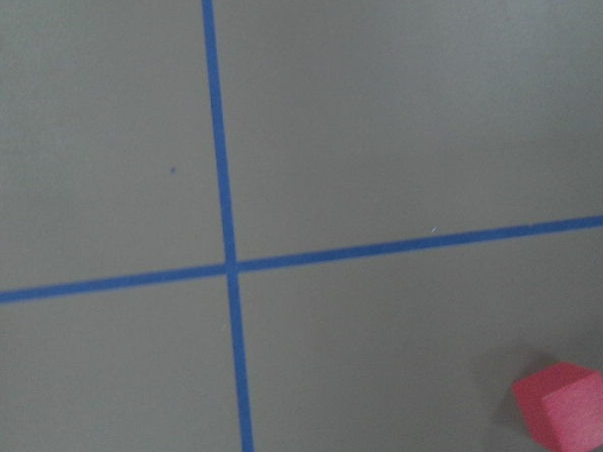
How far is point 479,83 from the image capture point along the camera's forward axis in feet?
1.401

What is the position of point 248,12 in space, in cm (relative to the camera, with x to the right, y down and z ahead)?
(-4.9, -19.6, 42.4)

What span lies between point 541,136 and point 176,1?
1.164 ft

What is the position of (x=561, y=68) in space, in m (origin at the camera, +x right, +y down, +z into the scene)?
(0.241, -0.146, 0.432)

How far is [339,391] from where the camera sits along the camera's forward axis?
1.288 ft

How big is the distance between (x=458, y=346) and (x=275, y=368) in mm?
159

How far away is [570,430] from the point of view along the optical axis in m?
0.353

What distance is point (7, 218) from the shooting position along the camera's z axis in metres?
0.395

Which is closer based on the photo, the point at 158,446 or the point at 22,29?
the point at 158,446

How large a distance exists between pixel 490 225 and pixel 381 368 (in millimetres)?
159

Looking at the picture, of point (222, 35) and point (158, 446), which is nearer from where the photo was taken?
point (158, 446)

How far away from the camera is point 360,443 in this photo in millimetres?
389

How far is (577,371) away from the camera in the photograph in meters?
0.372

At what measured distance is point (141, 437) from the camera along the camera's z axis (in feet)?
1.251

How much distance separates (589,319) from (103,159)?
0.449 meters

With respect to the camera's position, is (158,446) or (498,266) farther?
(498,266)

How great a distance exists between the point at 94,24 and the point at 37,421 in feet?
1.140

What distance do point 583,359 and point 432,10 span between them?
34.1 centimetres

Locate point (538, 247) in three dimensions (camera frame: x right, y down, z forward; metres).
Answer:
(0.210, 0.019, 0.413)

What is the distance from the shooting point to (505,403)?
0.397 metres

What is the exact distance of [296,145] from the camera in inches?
16.27
